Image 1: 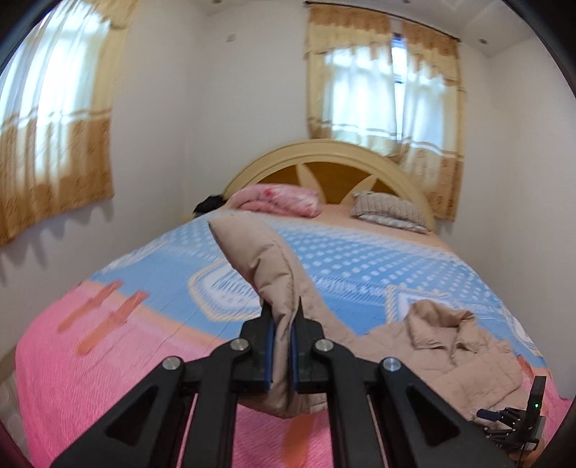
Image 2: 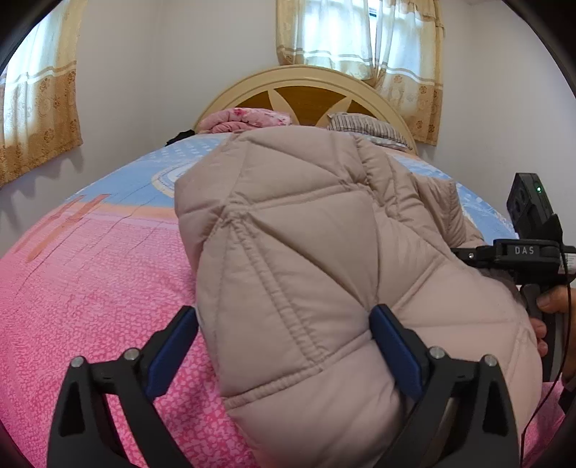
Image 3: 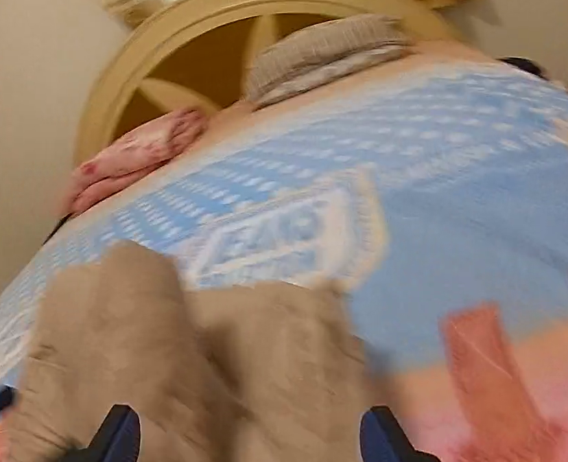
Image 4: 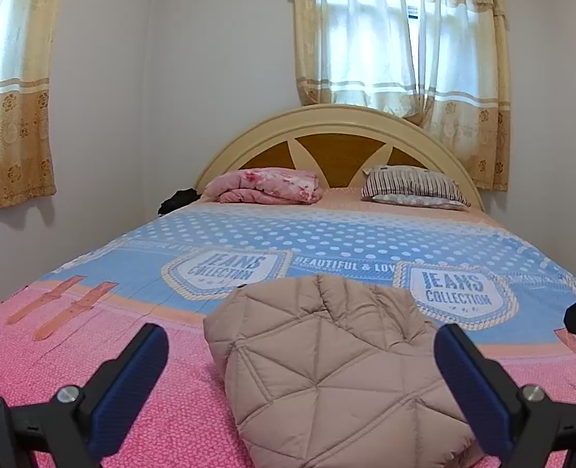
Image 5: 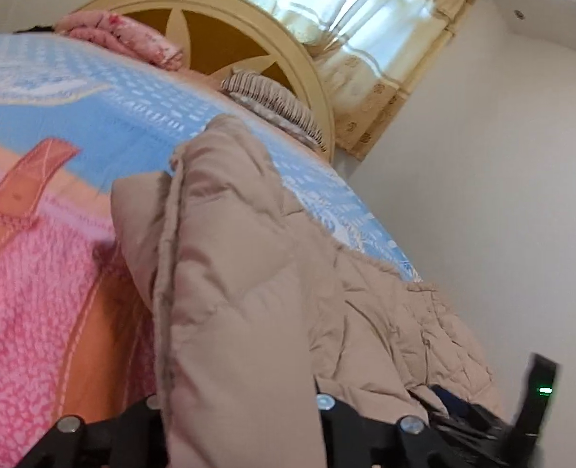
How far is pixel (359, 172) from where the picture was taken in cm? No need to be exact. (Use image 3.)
62
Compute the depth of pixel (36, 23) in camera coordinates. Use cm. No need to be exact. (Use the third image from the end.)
165
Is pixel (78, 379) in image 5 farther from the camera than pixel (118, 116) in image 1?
nope
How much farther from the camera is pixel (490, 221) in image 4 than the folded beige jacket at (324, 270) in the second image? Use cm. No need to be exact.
131
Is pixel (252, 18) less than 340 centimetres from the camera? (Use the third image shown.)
yep
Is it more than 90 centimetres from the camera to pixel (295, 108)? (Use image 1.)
yep
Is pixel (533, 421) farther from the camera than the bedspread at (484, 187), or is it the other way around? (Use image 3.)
bedspread at (484, 187)
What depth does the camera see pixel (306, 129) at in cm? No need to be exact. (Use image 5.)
147
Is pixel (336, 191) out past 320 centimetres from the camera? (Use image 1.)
nope
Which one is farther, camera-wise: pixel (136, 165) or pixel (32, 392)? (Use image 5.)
pixel (136, 165)
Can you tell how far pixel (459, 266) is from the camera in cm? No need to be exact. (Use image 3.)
36
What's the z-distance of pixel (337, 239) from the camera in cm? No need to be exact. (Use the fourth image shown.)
106
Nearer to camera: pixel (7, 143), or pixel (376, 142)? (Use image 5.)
pixel (7, 143)
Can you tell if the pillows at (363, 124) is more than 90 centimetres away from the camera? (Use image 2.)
yep
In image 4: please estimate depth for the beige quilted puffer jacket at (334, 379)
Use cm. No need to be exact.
29
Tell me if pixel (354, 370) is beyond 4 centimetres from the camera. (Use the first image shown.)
yep
